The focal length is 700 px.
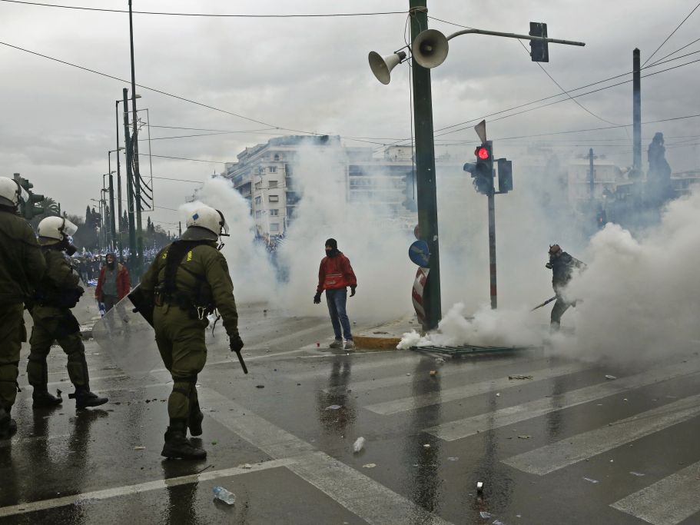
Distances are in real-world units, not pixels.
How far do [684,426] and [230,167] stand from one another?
40215 millimetres

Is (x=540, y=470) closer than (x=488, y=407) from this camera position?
Yes

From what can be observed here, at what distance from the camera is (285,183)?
2317cm

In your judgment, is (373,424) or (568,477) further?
(373,424)

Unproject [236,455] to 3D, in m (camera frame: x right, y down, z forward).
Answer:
(-0.81, 1.38, 5.00)

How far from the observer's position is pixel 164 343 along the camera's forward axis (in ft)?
16.9

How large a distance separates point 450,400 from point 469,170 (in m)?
6.43

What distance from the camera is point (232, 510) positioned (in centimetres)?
394

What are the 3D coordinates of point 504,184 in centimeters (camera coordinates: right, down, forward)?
(276, -139, 1250)

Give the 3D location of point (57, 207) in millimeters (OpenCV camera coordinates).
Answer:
(-24733, -4672, 58828)

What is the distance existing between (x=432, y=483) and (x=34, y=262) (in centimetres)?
364

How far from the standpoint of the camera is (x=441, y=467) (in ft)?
15.5

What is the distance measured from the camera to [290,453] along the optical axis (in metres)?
5.07

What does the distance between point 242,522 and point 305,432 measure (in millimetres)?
1860

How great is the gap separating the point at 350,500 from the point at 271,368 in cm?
471

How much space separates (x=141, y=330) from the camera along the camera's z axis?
8.74m

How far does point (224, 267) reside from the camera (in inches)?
200

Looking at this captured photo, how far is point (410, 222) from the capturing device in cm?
2027

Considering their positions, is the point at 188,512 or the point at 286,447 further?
the point at 286,447

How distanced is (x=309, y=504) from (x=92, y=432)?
2.45 meters

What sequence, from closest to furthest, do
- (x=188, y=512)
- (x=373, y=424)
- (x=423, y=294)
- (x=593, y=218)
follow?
(x=188, y=512)
(x=373, y=424)
(x=423, y=294)
(x=593, y=218)

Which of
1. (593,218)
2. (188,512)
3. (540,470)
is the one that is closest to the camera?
(188,512)

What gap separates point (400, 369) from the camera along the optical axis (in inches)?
339
